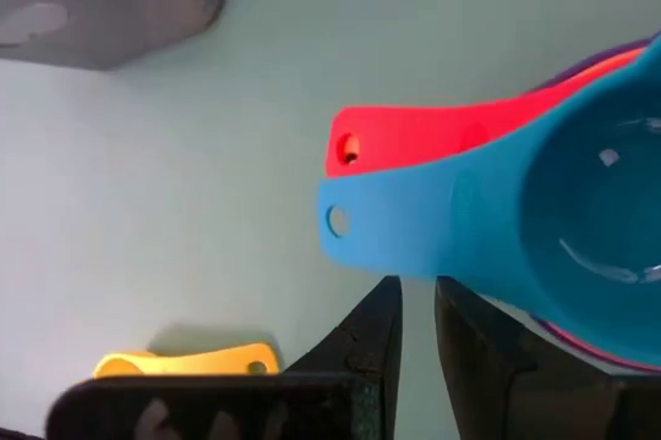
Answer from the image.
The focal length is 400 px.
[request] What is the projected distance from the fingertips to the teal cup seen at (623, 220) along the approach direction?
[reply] Approx. 1.4 cm.
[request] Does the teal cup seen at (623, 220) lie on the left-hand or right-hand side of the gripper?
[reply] Right.
